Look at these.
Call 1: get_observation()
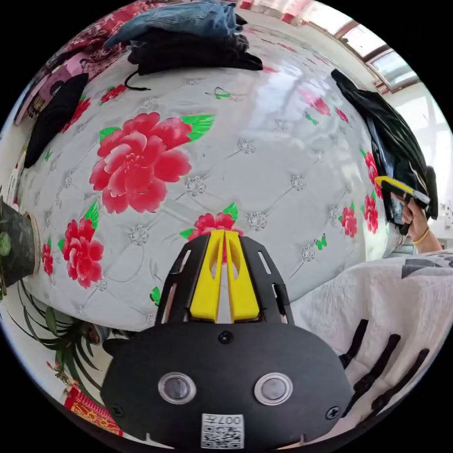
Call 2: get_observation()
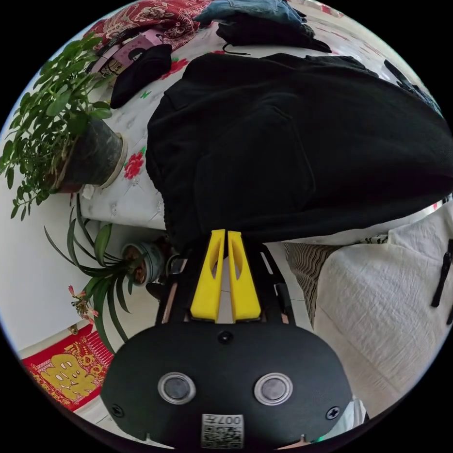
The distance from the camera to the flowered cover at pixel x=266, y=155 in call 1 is 9 inches.
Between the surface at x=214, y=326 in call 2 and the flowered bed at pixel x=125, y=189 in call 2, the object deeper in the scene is the flowered bed at pixel x=125, y=189 in call 2.
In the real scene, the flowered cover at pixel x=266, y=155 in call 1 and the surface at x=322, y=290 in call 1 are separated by 11 inches, point to point.
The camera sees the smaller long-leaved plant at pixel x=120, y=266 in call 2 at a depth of 24 inches.
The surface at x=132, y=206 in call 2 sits 12 inches from the camera.
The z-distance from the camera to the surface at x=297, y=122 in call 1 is 10 inches.
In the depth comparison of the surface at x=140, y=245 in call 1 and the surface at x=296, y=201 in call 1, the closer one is the surface at x=140, y=245 in call 1.
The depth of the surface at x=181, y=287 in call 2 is 3 inches.
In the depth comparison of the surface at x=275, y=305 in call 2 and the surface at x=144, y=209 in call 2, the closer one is the surface at x=275, y=305 in call 2.
